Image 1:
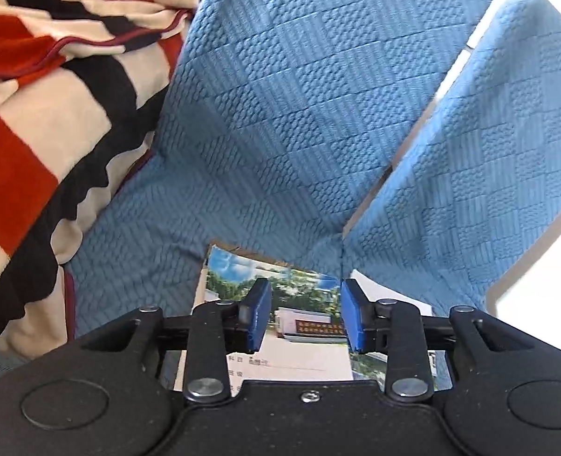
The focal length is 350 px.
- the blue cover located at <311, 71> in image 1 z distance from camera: 44 centimeters
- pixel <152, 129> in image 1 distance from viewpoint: 50 centimeters
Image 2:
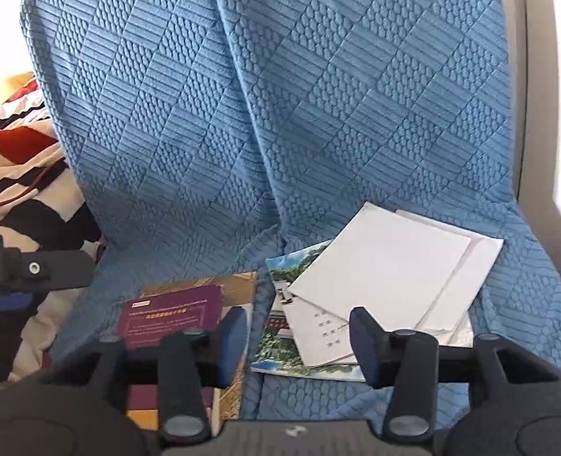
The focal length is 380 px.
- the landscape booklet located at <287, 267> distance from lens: 53 centimeters
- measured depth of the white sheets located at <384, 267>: 47 centimeters
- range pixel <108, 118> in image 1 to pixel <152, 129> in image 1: 14 centimeters
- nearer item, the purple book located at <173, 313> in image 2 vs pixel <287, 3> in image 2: Pixel <287, 3> in image 2
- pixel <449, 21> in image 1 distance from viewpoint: 37 centimeters
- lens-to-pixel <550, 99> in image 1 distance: 39 centimeters
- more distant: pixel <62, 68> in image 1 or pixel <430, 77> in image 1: Pixel <430, 77> in image 1
